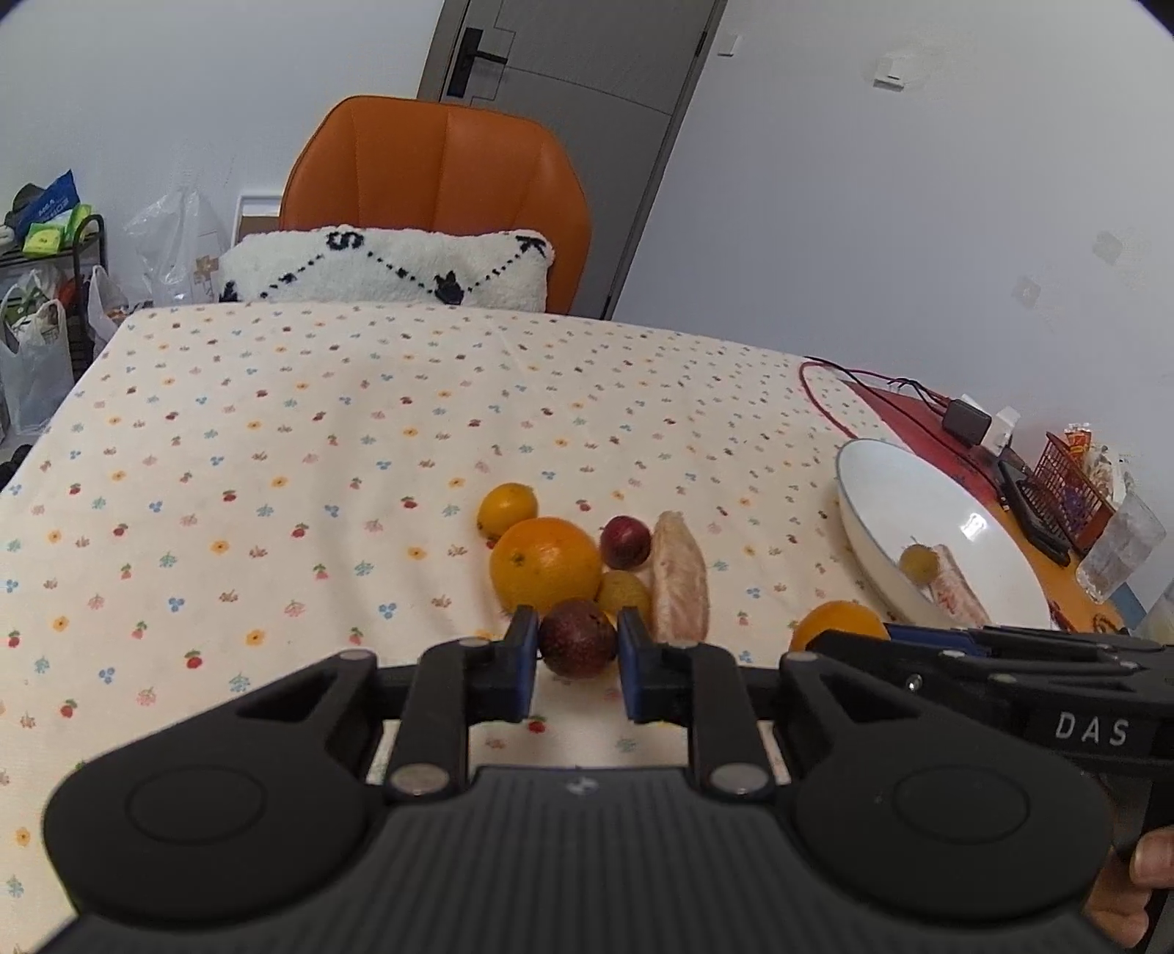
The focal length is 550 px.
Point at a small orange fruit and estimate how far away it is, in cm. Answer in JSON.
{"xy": [544, 561], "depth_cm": 19.6}
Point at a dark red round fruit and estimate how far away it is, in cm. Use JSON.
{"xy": [577, 637], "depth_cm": 14.0}
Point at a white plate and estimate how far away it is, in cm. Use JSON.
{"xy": [894, 498], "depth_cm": 36.8}
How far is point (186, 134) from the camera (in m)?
1.024
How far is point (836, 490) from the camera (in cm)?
37.2
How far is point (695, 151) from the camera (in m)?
1.516
